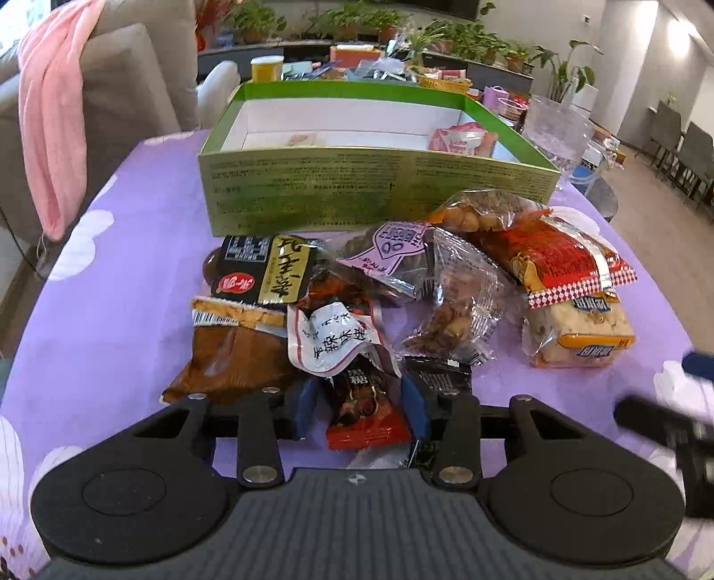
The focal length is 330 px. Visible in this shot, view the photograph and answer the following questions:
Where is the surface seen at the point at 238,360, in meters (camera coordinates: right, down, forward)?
(-0.055, 0.028, 0.147)

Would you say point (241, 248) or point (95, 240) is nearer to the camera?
point (241, 248)

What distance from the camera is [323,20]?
5.479ft

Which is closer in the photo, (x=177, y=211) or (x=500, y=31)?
(x=177, y=211)

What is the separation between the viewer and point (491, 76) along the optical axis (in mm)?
2025

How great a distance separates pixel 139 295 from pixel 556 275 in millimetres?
262

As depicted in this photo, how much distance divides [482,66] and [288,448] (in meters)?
2.767

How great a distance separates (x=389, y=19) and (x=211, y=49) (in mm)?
1232

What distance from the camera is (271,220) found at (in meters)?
0.227

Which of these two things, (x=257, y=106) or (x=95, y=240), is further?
(x=257, y=106)

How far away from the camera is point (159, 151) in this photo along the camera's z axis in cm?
32.2

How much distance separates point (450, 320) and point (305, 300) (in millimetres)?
76

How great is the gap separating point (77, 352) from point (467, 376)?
233mm

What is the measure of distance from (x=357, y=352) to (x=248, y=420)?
0.260 feet

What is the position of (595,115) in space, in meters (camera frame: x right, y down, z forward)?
(2.881, -2.221, 2.810)

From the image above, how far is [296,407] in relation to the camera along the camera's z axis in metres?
0.098

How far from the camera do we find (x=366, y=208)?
0.761 ft

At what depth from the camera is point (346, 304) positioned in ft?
0.587

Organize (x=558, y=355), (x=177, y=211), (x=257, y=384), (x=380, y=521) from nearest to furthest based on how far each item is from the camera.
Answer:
(x=380, y=521) < (x=257, y=384) < (x=558, y=355) < (x=177, y=211)

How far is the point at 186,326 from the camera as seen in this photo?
178 millimetres

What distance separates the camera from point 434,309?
17.1cm

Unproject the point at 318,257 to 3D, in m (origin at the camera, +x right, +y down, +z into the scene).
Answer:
(-0.022, -0.024, 0.190)

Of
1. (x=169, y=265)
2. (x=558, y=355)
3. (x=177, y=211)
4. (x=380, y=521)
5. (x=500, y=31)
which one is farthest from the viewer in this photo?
(x=500, y=31)
